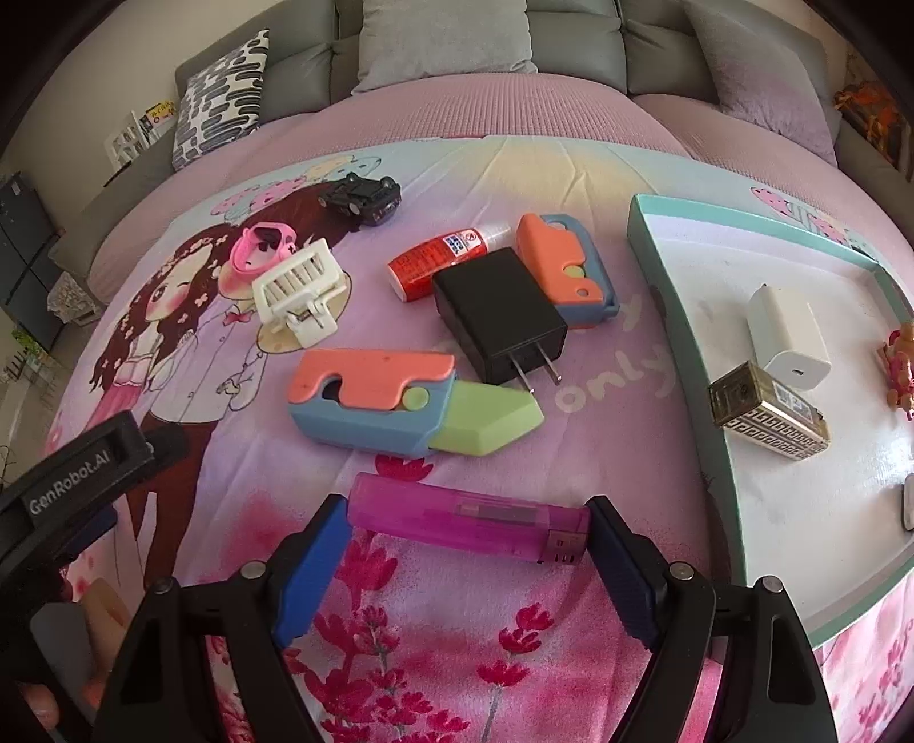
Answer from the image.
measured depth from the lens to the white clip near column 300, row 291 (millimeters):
160
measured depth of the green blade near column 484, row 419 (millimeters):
124
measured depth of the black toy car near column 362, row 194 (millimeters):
195
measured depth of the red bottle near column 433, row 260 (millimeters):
165
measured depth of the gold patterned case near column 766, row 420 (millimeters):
80
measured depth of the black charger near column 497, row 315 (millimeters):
134
